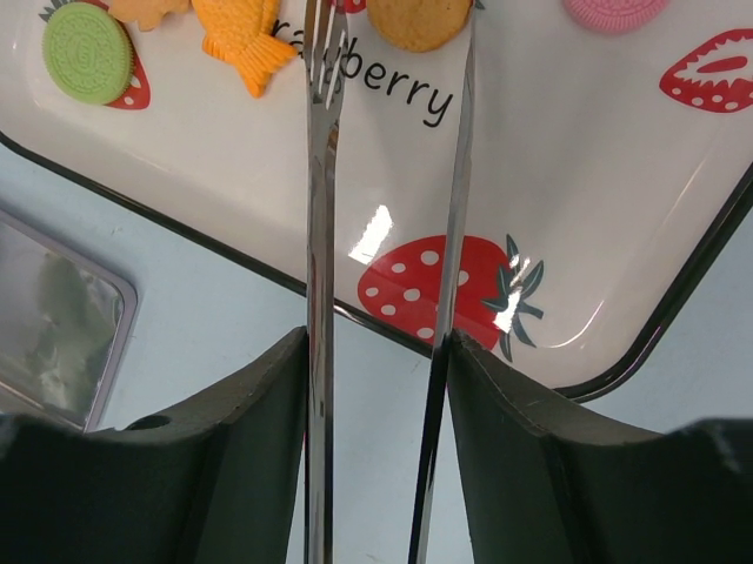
**Question:** Which word wrongly describes where the round tan cookie is relative to the fish-shaped orange biscuit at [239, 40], left or right?
**Answer:** left

**Question:** To drag the round tan cookie away from the green disc, should I pull it rightward in the picture?
**Answer:** yes

**Question:** Measuring sideways from the green disc, which edge of the frame, right or left, could a ruler reach only in the longest distance?
**Answer:** right

**Question:** If you cut the photo in half but wanted to keep the fish-shaped orange biscuit, which half would you keep, left or right?
**Answer:** left

